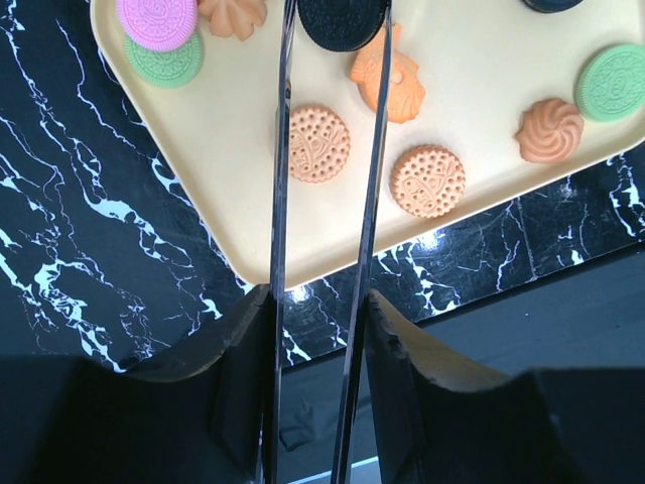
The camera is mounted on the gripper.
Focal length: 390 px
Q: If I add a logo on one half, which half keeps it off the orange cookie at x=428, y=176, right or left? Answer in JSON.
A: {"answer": "left"}
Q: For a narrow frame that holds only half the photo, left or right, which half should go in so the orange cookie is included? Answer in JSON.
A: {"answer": "right"}
